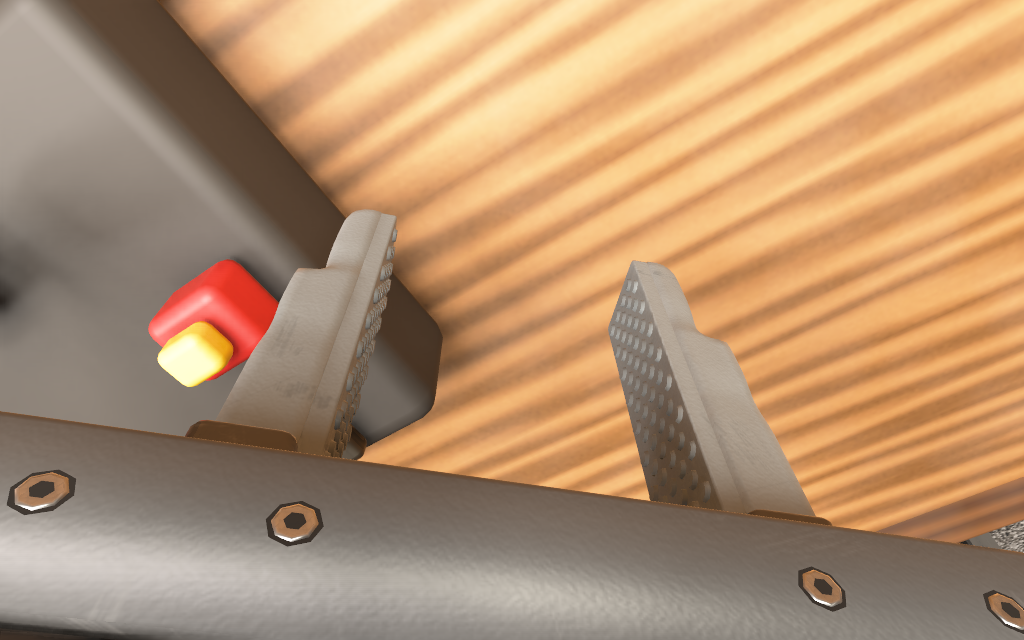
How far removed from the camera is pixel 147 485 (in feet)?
0.19

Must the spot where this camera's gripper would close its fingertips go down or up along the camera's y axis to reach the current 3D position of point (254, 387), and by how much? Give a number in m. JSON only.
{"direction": "down", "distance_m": 0.020}

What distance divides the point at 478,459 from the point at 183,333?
0.15 meters

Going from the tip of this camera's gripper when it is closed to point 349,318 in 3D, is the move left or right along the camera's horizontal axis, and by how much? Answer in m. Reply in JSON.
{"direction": "left", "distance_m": 0.026}

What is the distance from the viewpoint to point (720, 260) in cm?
23.0

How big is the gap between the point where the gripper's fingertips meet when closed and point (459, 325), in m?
0.09

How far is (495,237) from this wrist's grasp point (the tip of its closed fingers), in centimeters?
7.4

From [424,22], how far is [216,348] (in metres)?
0.11

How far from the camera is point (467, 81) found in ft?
0.64

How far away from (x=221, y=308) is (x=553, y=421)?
0.15 metres

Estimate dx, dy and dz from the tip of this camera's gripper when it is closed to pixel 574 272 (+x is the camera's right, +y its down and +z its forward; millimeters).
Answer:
(23, -6, 80)

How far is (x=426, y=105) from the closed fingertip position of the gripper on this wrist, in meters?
0.08

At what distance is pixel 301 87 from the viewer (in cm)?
19.6

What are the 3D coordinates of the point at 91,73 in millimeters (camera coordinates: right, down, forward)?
(-95, -55, 148)

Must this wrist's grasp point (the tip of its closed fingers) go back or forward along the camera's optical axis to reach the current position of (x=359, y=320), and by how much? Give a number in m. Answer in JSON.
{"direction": "back", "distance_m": 0.045}

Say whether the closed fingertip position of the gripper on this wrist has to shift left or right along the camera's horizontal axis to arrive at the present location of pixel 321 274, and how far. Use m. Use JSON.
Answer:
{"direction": "left", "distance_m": 0.033}

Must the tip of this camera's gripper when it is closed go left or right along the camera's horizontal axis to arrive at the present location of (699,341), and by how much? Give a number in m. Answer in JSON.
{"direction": "right", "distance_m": 0.036}

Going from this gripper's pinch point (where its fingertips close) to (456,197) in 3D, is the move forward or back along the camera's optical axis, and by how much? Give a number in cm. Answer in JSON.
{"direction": "forward", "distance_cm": 6.3}

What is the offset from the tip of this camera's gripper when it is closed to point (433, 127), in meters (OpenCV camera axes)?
(-0.023, -0.049, 0.051)

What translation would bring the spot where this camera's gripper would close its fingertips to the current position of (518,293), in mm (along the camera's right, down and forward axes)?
(3, 1, 84)
